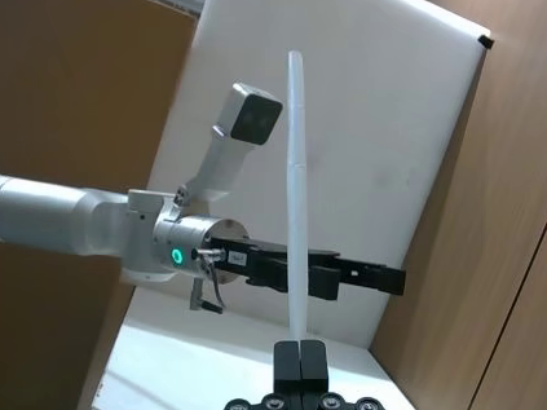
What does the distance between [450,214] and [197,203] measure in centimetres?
60.2

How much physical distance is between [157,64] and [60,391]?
664 mm

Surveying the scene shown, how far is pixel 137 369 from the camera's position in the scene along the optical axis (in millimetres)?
657

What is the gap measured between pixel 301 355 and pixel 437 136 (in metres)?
0.909

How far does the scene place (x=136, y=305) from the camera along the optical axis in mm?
872

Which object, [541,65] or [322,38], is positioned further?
[322,38]

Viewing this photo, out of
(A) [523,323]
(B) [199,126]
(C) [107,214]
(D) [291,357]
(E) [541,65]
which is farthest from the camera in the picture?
(B) [199,126]

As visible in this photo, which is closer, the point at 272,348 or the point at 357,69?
the point at 272,348

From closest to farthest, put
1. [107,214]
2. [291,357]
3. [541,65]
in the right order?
[291,357] < [107,214] < [541,65]

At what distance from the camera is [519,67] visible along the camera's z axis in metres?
0.864

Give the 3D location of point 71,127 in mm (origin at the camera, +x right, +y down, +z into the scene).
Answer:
(-363, -139, 914)

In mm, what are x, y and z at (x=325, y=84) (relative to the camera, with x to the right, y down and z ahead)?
(95, -221, 952)

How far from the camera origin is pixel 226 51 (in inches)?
36.16

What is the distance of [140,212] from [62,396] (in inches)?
27.09

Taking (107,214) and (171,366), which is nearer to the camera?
(107,214)

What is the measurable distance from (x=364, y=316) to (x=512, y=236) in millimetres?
362

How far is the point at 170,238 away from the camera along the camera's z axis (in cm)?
45.1

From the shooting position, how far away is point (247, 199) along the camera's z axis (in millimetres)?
961

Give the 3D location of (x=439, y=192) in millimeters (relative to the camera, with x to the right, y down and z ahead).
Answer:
(320, -24, 991)

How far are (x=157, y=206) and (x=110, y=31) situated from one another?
0.536 metres

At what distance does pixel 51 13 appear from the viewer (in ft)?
2.889

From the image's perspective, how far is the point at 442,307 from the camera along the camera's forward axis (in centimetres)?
86.1

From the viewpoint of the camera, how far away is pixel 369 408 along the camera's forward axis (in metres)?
0.144
